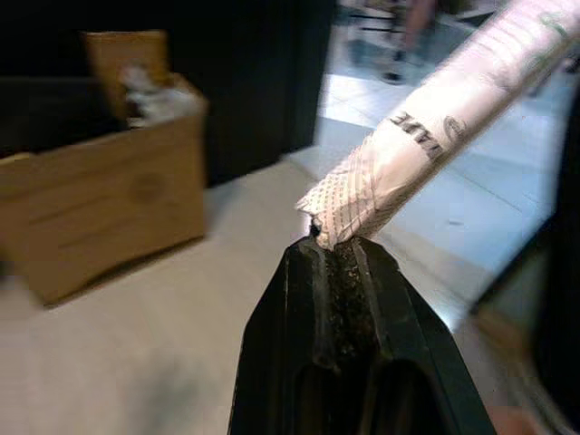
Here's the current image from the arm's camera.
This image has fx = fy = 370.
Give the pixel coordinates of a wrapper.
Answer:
(x=443, y=118)
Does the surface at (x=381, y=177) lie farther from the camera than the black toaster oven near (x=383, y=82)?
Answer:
not in frame
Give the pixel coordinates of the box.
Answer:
(x=100, y=199)
